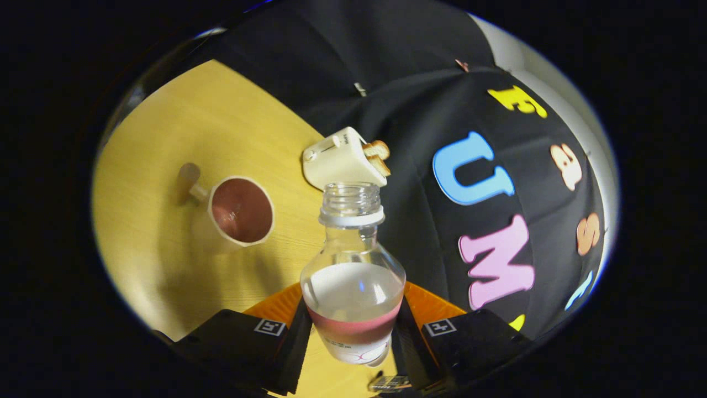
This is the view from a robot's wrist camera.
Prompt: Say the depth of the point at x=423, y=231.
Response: 63 cm

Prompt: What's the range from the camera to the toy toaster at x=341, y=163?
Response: 40 cm

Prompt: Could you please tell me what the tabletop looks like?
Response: It is a yellowish surface that looks like light wood.

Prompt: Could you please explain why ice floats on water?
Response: Ice floats because it is less dense than liquid water.

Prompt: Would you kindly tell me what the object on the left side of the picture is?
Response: It is a mug with a reddish inside.

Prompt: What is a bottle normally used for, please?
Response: Holding liquids

